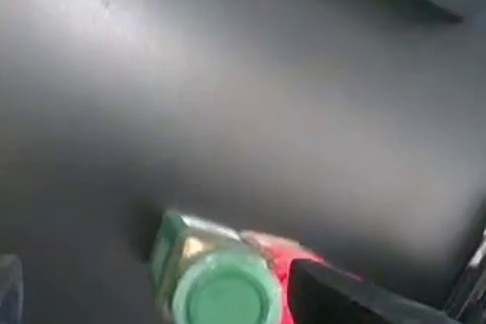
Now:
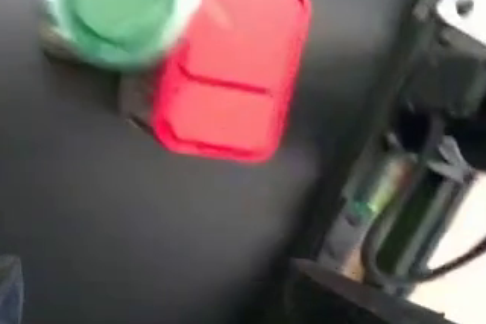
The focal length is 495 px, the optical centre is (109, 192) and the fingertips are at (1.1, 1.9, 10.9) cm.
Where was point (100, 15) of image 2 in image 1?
out of view
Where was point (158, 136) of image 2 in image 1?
out of view
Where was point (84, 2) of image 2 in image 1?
[199, 319]
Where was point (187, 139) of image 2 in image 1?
out of view
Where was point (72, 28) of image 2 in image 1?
out of view
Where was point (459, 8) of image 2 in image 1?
out of view
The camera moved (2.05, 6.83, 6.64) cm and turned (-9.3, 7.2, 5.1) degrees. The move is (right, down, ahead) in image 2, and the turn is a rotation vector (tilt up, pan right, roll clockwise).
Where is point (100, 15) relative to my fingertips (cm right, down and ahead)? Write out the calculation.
In image 1: out of view, so can't triangulate
Estimated depth ≈ 13.8 cm
Right of the camera = (x − centre x) × depth ÷ focal length = (100 − 109) × 13.8 ÷ 495 = -0.3 cm
Down from the camera = (y − centre y) × depth ÷ focal length = (15 − 192) × 13.8 ÷ 495 = -4.9 cm
Offset = (right, down, depth) − fingertips = (-0.3, -4.9, 13.8) − (1.1, 1.9, 10.9) = (-1.4, -6.8, 2.9) cm
Would closing now pinch that exact spot? no
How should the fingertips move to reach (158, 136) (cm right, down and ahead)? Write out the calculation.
In image 1: out of view, so can't triangulate
Estimated depth ≈ 17.7 cm
Right of the camera = (x − centre x) × depth ÷ focal length = (158 − 109) × 17.7 ÷ 495 = 1.8 cm
Down from the camera = (y − centre y) × depth ÷ focal length = (136 − 192) × 17.7 ÷ 495 = -2.0 cm
Offset = (right, down, depth) − fingertips = (1.8, -2.0, 17.7) − (1.1, 1.9, 10.9) = (0.7, -3.9, 6.8) cm
Would closing now pinch that exact spot? no
